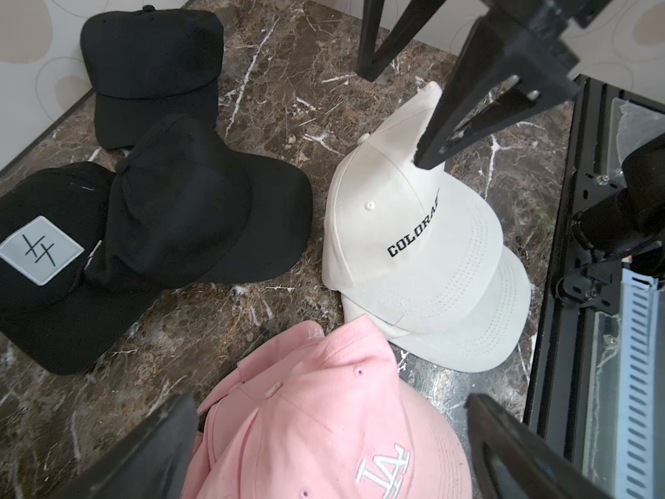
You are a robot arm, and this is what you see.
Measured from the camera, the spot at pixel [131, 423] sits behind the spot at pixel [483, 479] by 19.2 cm.
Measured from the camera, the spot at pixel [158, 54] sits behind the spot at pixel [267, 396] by 17.2 cm.
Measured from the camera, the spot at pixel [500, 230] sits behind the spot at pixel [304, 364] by 10.5 cm.
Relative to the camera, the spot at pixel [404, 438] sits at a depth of 20.0 cm.
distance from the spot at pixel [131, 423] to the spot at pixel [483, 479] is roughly 32.8 cm
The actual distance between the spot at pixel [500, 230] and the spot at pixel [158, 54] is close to 48.9 cm.
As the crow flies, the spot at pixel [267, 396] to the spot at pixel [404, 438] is 10.3 cm.
